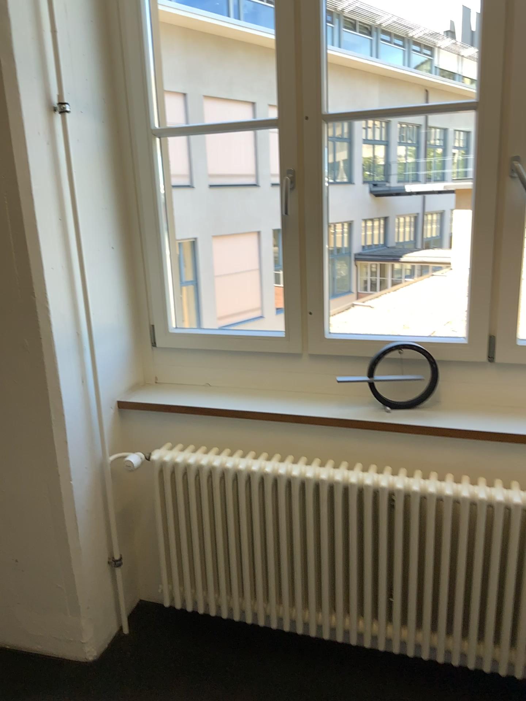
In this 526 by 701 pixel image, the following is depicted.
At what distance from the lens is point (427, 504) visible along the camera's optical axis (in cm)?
172

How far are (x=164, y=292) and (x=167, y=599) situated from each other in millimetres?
1196

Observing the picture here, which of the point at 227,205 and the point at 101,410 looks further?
the point at 227,205

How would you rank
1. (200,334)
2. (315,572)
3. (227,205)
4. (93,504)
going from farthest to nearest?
(227,205)
(200,334)
(93,504)
(315,572)

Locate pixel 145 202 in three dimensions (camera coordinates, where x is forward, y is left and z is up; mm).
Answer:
(2137, 427, 513)

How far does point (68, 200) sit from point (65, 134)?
198mm

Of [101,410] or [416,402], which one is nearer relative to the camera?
[416,402]

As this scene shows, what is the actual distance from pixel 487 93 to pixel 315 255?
0.71 metres

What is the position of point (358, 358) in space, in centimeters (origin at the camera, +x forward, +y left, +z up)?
(209, -35, -6)

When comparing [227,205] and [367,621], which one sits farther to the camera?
[227,205]

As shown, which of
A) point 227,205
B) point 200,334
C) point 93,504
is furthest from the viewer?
point 227,205

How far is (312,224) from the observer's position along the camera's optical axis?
1980mm

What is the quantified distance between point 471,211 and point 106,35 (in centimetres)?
138

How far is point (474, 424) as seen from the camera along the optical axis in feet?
5.85

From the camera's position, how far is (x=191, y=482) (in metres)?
2.01

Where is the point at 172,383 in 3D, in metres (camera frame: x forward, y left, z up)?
(2.30, 0.35, -0.16)

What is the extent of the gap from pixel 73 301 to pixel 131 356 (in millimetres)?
411

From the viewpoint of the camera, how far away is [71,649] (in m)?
2.08

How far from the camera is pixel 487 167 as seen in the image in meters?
1.77

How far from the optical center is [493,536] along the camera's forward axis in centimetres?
171

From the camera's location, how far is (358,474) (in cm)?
179

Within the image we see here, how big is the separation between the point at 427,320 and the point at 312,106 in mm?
800

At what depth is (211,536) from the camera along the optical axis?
2.05 metres
